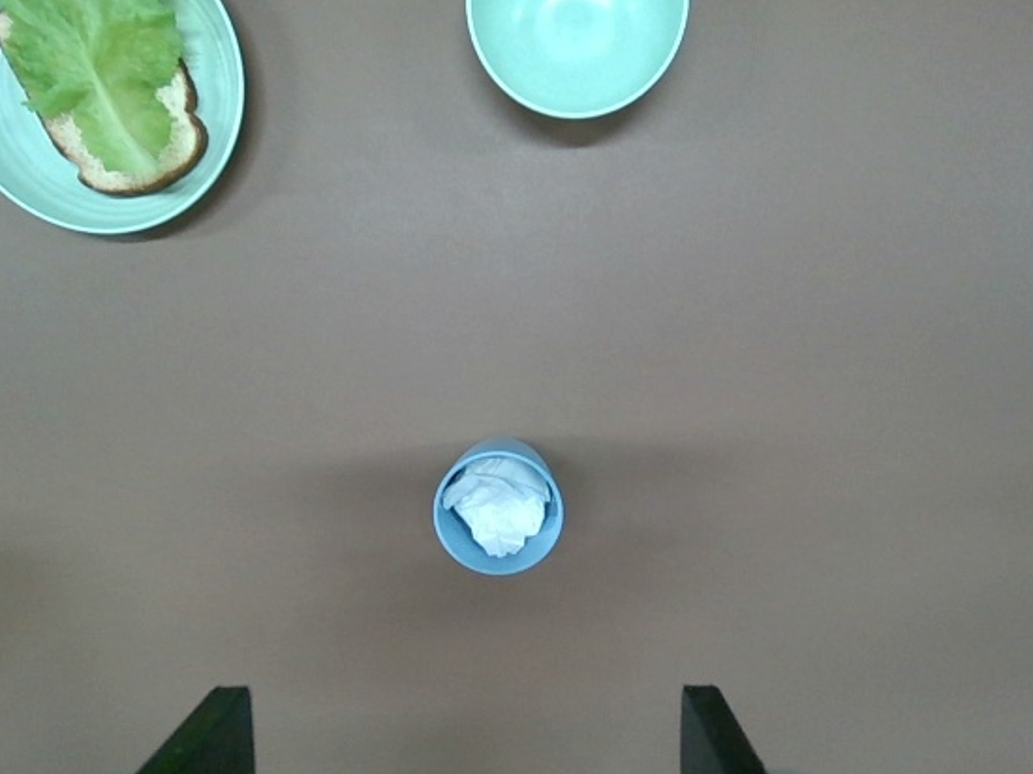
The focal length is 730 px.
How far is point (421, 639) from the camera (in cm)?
56.9
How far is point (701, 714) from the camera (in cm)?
13.5
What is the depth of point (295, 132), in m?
0.499
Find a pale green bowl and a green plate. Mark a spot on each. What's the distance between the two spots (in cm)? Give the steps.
Pale green bowl: pixel (573, 42), depth ≈ 47.8 cm
Green plate: pixel (2, 136), depth ≈ 49.0 cm
Difference in the image plane ≈ 39.1 cm
Depth difference = 49.0 - 47.8 = 1.2 cm
Straight-line distance = sqrt(difference in the image plane^2 + depth difference^2) = sqrt(39.1^2 + 1.2^2) = 39.1 cm
